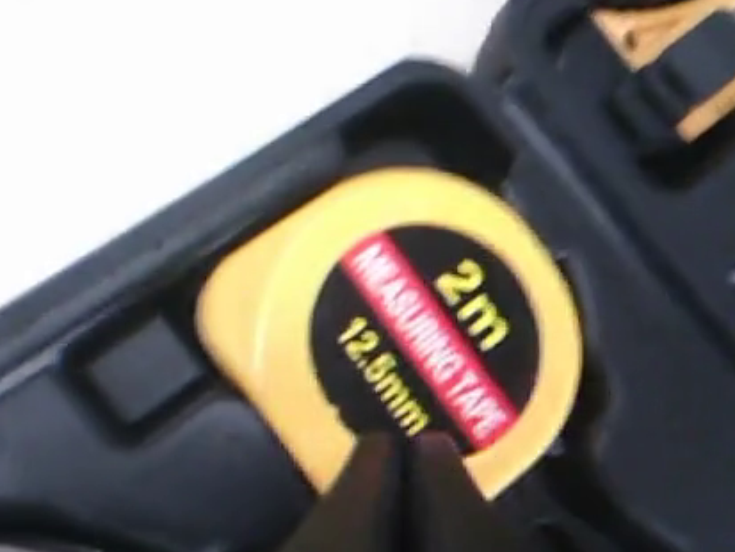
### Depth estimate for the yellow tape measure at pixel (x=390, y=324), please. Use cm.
14.0

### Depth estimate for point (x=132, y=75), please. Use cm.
18.2

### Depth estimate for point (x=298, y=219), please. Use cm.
14.0

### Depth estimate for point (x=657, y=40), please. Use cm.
18.8

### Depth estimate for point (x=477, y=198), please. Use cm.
14.8

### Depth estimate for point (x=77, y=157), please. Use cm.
17.4

